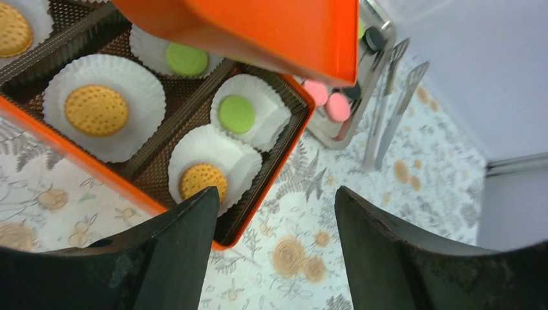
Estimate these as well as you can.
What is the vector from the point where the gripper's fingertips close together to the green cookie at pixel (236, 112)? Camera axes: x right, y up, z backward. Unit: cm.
(-4.5, 7.1, -17.5)
